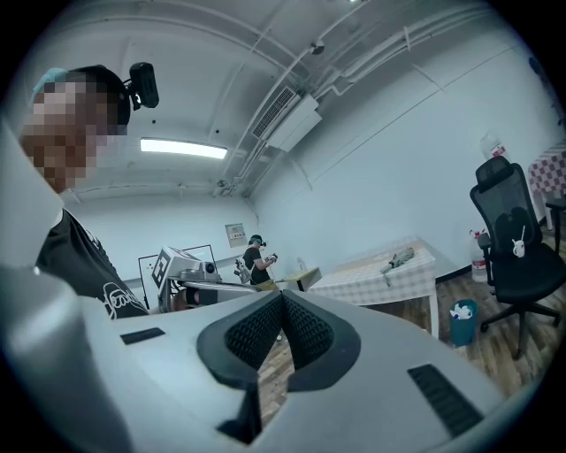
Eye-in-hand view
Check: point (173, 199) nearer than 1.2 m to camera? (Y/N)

N

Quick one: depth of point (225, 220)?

It's 3.03 m away.

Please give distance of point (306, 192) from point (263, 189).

Around 1.32 m, point to point.

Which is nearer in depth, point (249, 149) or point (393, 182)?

Point (393, 182), by the look of it.

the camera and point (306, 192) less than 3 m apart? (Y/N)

Y

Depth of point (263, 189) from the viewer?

It's roughly 3.29 m from the lens.

